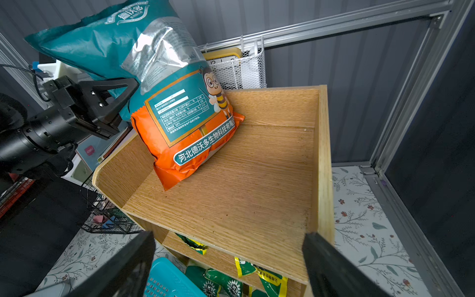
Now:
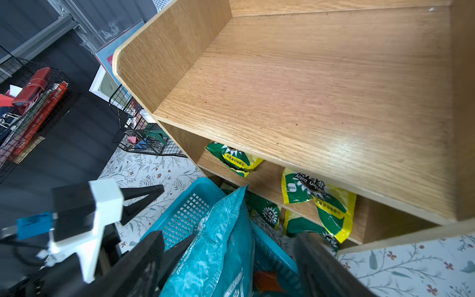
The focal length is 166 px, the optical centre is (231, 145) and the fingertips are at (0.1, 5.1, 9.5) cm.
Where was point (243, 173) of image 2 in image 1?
[201, 251]
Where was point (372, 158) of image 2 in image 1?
[268, 239]
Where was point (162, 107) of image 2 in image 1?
[130, 202]
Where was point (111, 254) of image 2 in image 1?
out of view
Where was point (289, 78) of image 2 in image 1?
[225, 176]
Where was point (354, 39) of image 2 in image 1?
[265, 147]
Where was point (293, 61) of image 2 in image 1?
[229, 162]
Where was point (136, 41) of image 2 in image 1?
[113, 159]
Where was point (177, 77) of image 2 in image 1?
[145, 174]
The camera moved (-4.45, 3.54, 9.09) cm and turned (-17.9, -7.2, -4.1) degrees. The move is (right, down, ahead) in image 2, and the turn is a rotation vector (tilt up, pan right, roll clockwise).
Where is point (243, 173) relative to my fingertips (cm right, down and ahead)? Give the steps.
Match in image 1: (201, 251)
Lens distortion: small
Without the rotation = (201, 251) rotated by (17.9, 7.2, 4.1) degrees = (220, 186)
Disparity in x = 220 - 243 = -23 px
Pixels from centre = 220 - 231 = -11 px
Depth = (focal length * move right - pixels from centre * move ahead) / disparity = (166 * (-4.45) - (-11) * 9.09) / (-23) = (-738.7 - (-99.99)) / (-23) = -638.71 / (-23) = 27.8 cm
Right of the camera: about 2.1 cm
Down from the camera: about 4.3 cm
Offset = (right, down, depth) - fingertips = (2.1, 4.3, 27.8) - (0.1, 5.1, 9.5) = (2.0, -0.8, 18.3) cm
Between the fingers? no
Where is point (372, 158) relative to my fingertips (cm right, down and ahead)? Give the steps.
Match in image 1: (268, 239)
Lens distortion: small
Without the rotation = (268, 239) rotated by (17.9, 7.2, 4.1) degrees = (280, 184)
Disparity in x = 280 - 372 = -92 px
Pixels from centre = 280 - 231 = 49 px
Depth = (focal length * move right - pixels from centre * move ahead) / disparity = (166 * (-4.45) - 49 * 9.09) / (-92) = (-738.7 - 445.41) / (-92) = -1184.11 / (-92) = 12.9 cm
Right of the camera = (x - centre x) * depth / focal length = (372 - 231) * 12.9 / 166 = 11.0 cm
Down from the camera = (y - centre y) * depth / focal length = (158 - 145) * 12.9 / 166 = 1.0 cm
Offset = (right, down, depth) - fingertips = (11.0, 1.0, 12.9) - (0.1, 5.1, 9.5) = (10.9, -4.1, 3.4) cm
Between the fingers? no
